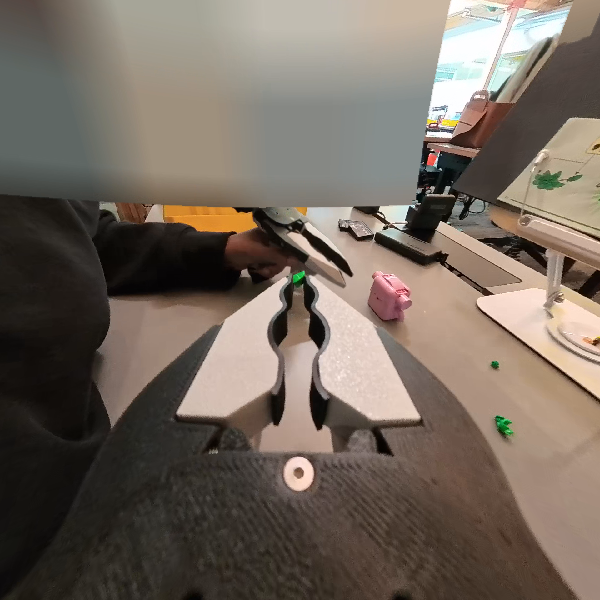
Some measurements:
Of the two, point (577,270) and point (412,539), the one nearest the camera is point (412,539).
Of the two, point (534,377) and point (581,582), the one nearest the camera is point (581,582).
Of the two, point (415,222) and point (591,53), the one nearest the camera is point (591,53).
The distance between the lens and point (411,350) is 31.5 centimeters.
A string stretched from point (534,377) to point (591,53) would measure 37.9 centimeters.
